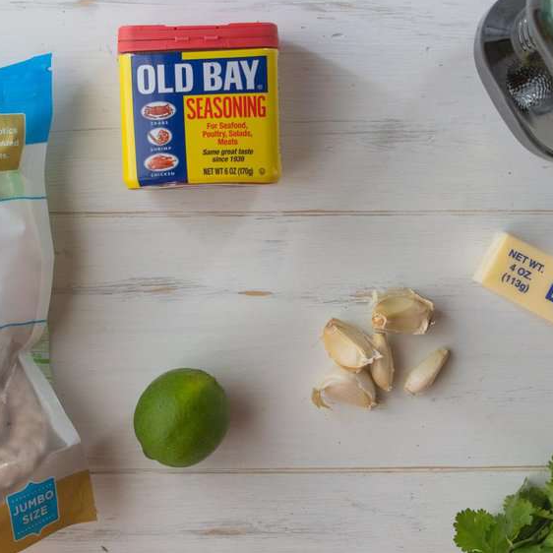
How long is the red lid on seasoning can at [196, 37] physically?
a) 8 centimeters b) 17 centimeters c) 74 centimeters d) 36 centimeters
a)
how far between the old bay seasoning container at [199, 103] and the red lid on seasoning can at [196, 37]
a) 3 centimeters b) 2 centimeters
a)
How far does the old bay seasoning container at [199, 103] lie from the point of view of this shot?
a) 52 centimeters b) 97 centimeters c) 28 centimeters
a)
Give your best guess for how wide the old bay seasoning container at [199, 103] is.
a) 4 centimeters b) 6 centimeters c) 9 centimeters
c)
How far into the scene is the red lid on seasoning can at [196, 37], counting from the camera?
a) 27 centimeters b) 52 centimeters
b)
